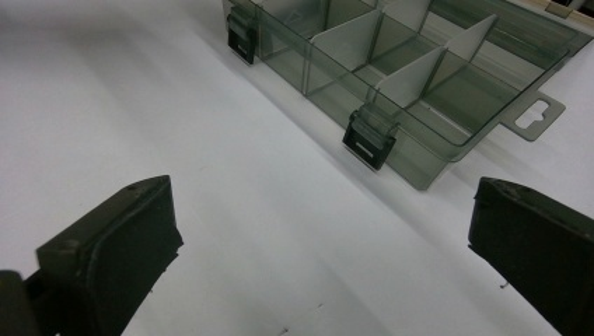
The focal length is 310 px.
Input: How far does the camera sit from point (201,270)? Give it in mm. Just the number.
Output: 134
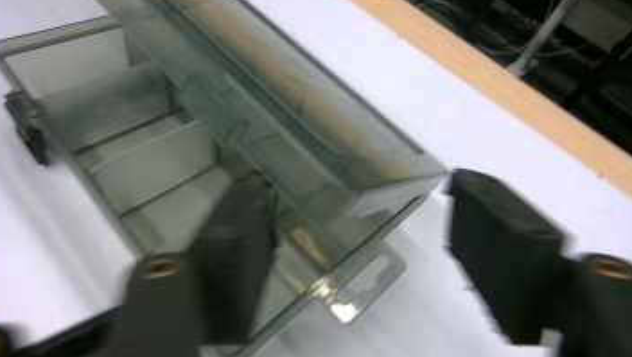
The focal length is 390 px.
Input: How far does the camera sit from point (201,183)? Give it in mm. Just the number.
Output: 220
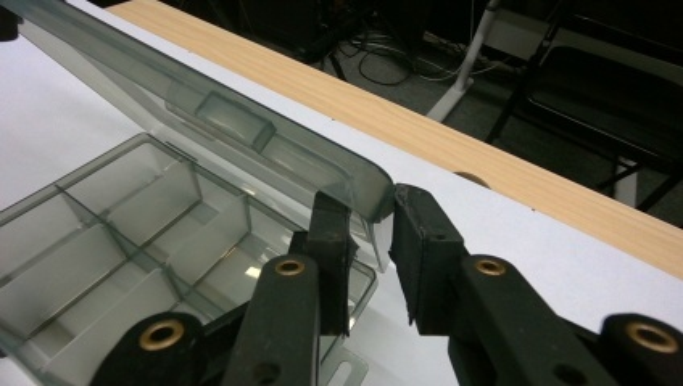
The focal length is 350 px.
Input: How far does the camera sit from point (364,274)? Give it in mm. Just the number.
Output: 201
